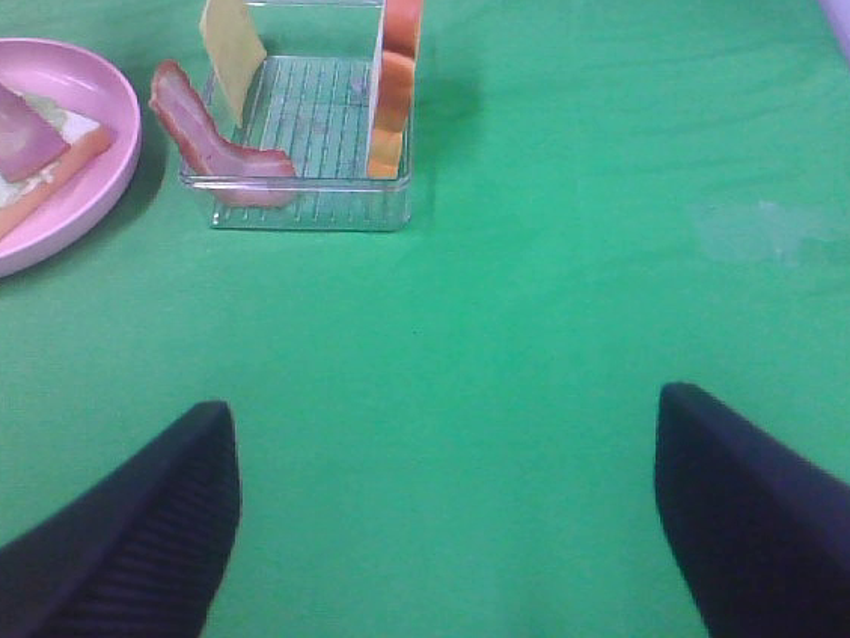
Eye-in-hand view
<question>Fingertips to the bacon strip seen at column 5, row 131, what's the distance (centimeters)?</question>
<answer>44.5 cm</answer>
